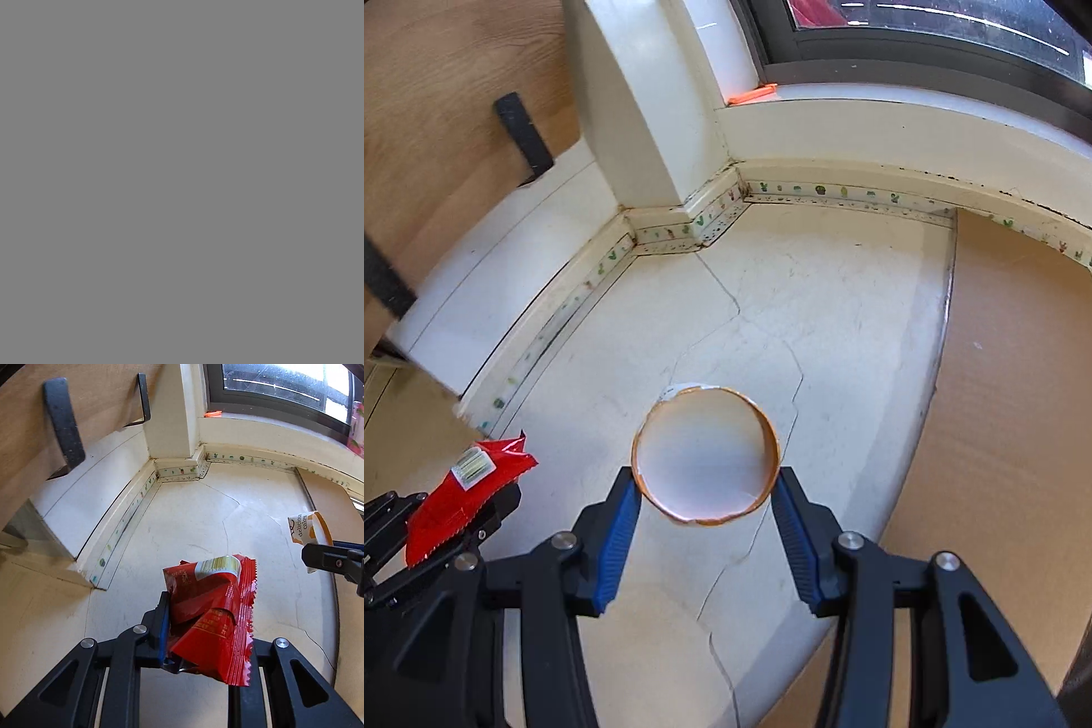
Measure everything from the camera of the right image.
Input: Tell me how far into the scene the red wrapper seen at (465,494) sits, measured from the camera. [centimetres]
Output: About 11.0 cm.
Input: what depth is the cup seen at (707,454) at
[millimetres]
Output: About 105 mm.
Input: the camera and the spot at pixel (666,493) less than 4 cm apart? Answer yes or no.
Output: No.
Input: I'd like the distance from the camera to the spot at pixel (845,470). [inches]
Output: About 6.7 in.
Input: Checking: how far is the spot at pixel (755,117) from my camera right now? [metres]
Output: About 0.290 m.
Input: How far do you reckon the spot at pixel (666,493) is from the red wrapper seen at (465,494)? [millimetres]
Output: About 97 mm.
